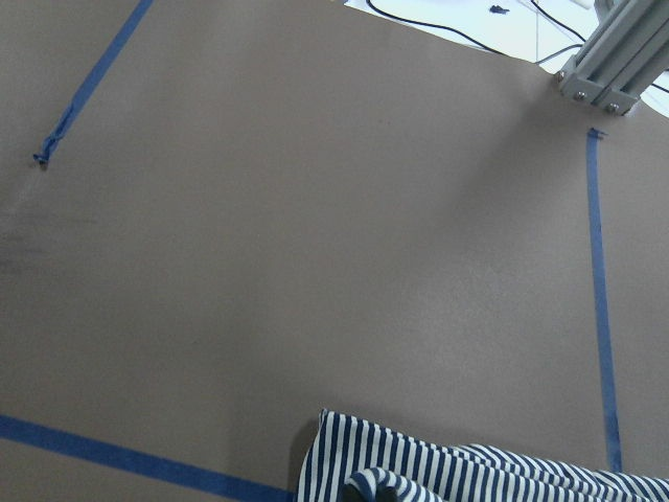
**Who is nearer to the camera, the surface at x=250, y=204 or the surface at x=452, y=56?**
surface at x=250, y=204

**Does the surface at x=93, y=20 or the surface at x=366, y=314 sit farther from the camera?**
surface at x=93, y=20

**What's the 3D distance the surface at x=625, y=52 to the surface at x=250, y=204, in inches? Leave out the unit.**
13.1

